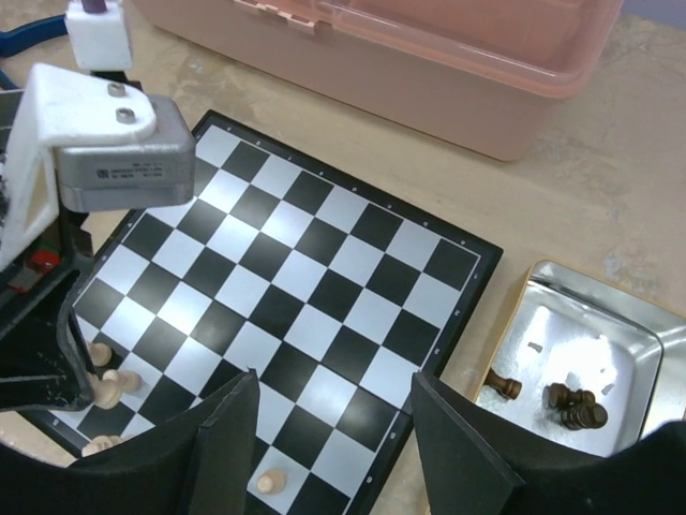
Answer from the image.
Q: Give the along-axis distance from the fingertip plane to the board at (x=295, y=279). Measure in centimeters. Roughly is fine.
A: Roughly 17 centimeters.
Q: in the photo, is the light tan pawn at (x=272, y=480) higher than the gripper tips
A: No.
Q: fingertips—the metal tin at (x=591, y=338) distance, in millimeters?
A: Roughly 265 millimeters.
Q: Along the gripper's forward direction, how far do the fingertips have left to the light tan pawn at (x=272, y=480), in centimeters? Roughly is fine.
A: Roughly 5 centimeters.
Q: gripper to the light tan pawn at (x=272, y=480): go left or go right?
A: Left.
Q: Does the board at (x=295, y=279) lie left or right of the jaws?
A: Left.
